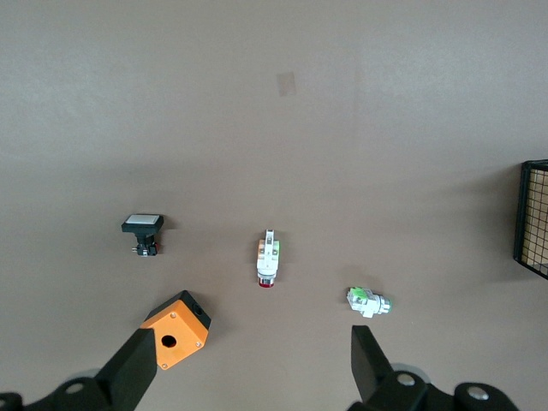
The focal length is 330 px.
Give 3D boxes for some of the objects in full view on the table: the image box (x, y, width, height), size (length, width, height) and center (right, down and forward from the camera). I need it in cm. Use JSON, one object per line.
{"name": "black electronic component", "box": [122, 214, 42, 43], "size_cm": [6.3, 4.8, 3.3], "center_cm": [-18.7, 4.5, 48.3]}
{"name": "white electrical connector", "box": [257, 229, 23, 59], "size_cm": [8.3, 3.1, 3.4], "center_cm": [-1.0, 7.8, 49.2]}
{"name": "white electrical connector", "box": [347, 287, 45, 31], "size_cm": [6.5, 3.1, 3.6], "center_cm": [14.7, 14.9, 51.2]}

